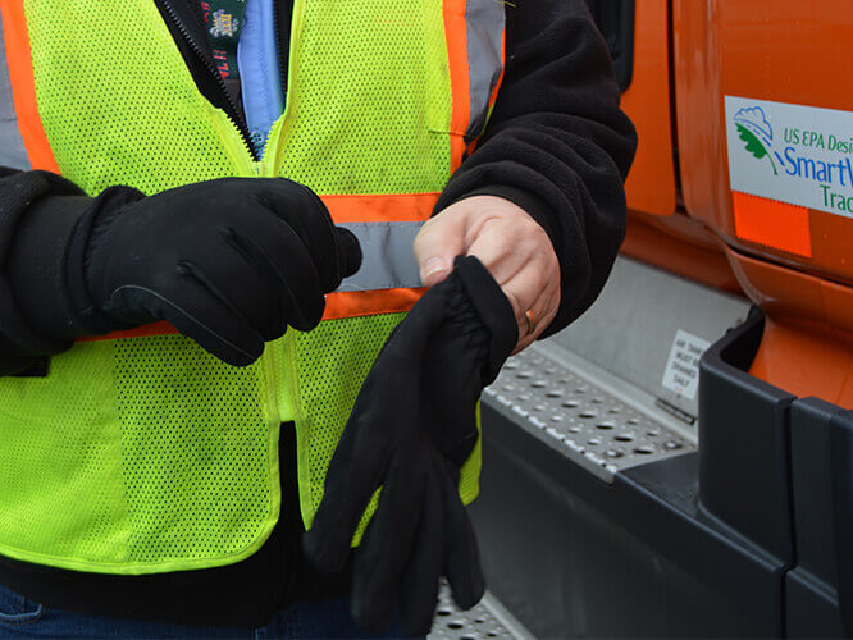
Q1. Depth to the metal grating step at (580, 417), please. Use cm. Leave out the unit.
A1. 194.6

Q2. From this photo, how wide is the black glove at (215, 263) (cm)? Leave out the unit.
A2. 11.1

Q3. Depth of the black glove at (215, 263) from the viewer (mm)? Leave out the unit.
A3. 975

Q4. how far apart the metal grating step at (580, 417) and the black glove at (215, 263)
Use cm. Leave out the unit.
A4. 104.5

